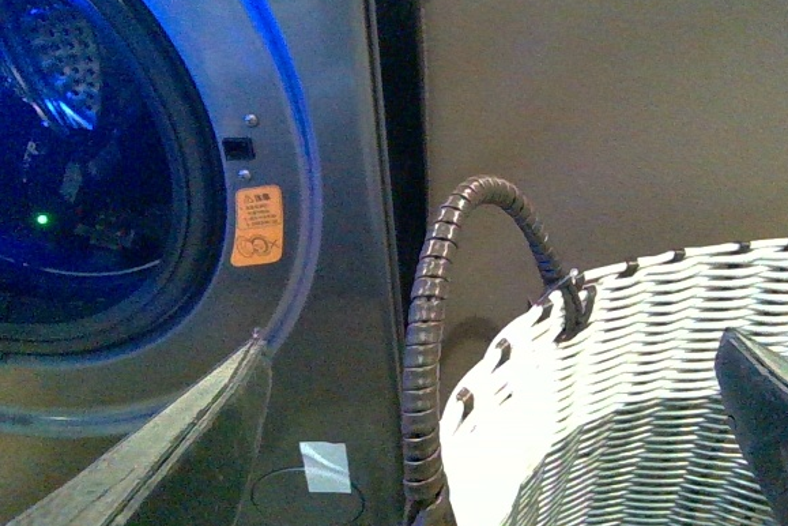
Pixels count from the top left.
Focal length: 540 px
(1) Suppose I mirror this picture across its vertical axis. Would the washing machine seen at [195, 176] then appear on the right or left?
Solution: right
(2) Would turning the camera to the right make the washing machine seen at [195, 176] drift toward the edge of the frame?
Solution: yes
